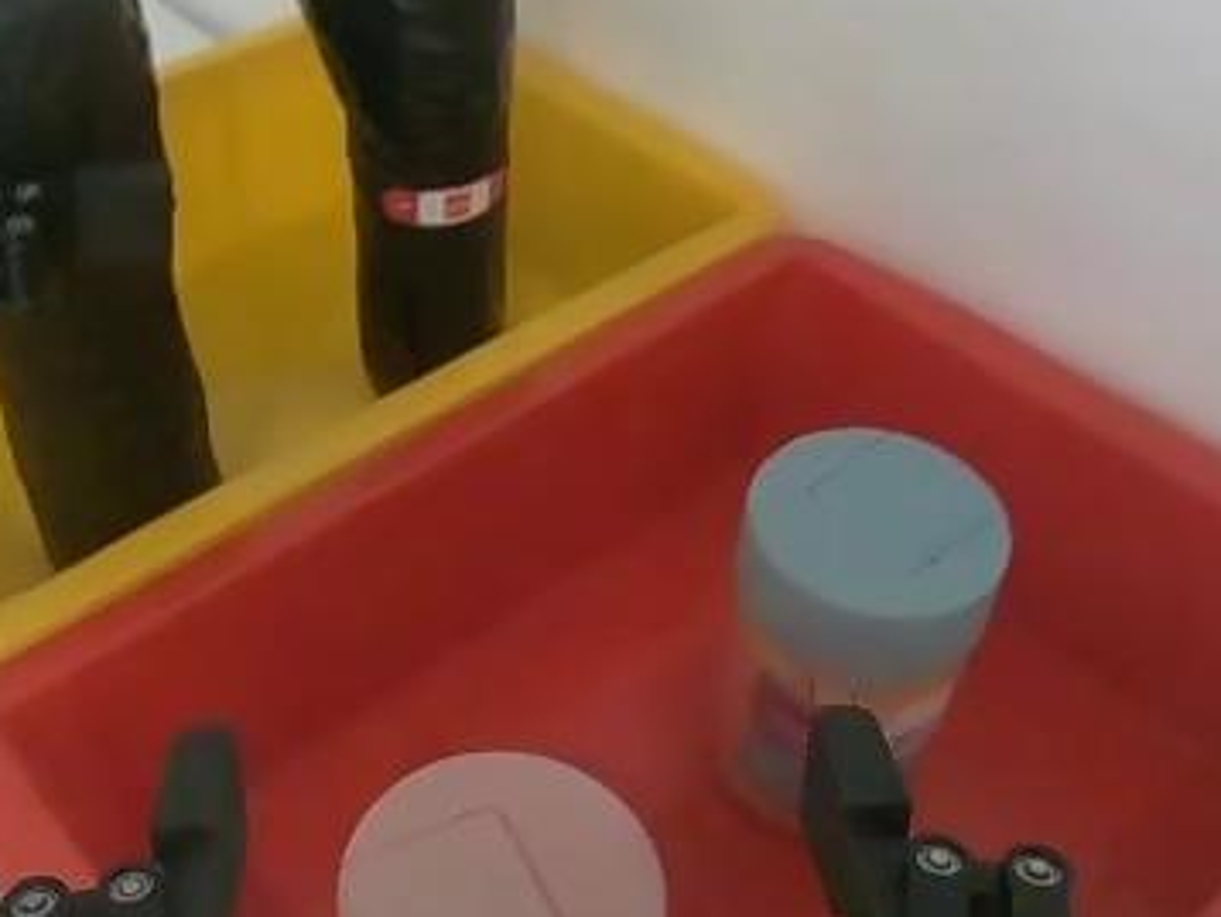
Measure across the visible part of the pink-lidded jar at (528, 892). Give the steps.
Physical size ≈ 4.8 cm
Endpoints: (336, 910), (663, 880)
Size in the image = √((663 − 336)² + (910 − 880)²) = 328 px
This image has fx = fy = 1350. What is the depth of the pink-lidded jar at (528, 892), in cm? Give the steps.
Distance = focal length × physical size / size in the image = 1350 × 4.8 / 328 = 19.8 cm
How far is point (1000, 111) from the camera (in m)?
0.302
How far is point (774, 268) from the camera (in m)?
0.339
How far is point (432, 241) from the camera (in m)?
0.353
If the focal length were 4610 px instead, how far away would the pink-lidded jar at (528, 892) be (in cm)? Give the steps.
Distance = focal length × physical size / size in the image = 4610 × 4.8 / 328 = 67.5 cm
